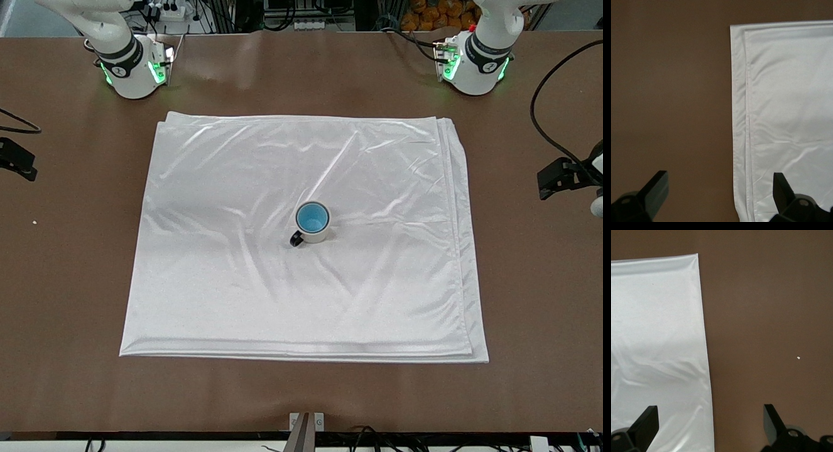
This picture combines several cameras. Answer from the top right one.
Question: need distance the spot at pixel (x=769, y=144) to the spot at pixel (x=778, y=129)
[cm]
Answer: Approximately 6 cm.

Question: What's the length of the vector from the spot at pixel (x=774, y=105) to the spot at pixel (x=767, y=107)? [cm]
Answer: Somewhere around 2 cm.

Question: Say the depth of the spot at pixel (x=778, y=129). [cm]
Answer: I'd estimate 56 cm.

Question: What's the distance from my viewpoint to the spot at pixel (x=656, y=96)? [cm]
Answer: Around 59 cm.

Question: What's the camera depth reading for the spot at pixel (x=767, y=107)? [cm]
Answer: I'd say 55 cm.

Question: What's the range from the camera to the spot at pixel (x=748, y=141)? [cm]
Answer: Around 57 cm.

